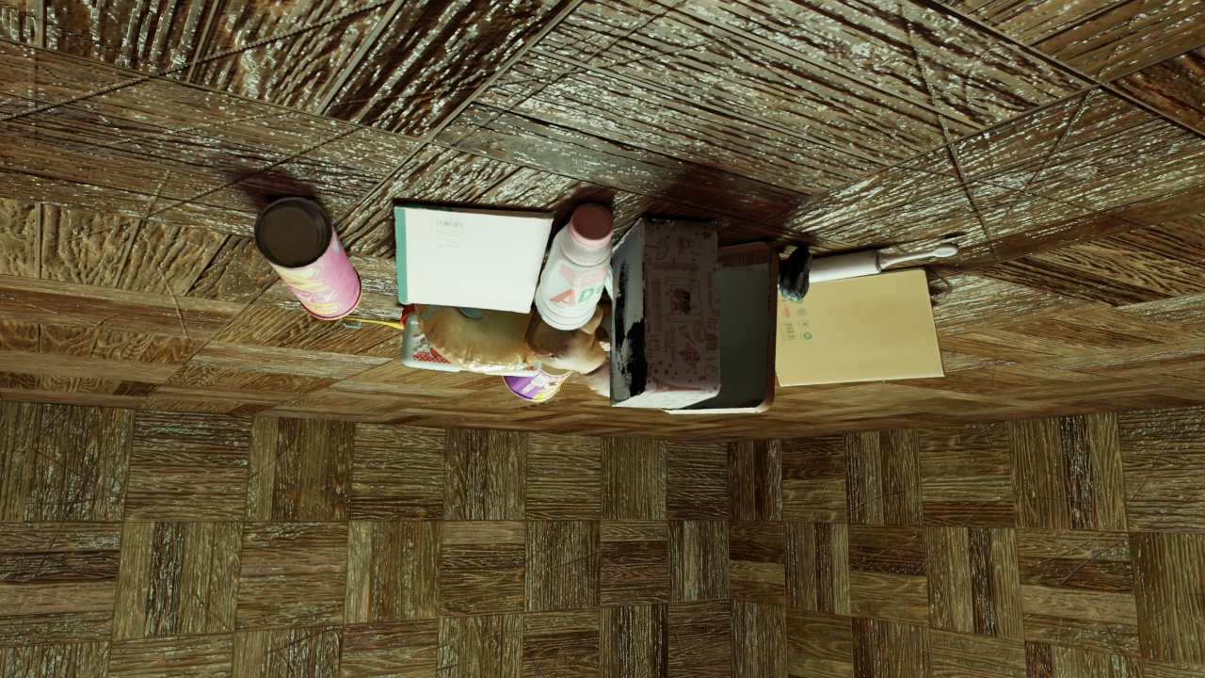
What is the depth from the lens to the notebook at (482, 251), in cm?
89.7
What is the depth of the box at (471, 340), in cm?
121.9
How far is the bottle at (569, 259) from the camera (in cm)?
87.3
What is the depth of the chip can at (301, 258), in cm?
87.5
